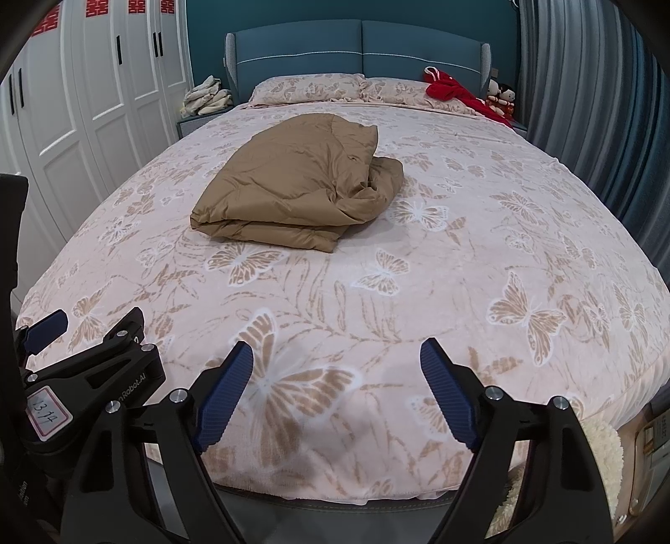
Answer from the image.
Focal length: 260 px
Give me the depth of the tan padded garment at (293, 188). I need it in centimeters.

The depth is 31.5 cm.

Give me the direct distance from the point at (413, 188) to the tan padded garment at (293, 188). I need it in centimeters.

roughly 26.2 cm

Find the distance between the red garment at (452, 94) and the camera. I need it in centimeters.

It's roughly 114.0 cm from the lens.

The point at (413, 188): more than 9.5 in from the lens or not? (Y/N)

Y.

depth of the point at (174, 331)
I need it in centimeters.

Approximately 24.9 cm.

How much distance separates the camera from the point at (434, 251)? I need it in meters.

The depth is 0.338 m.

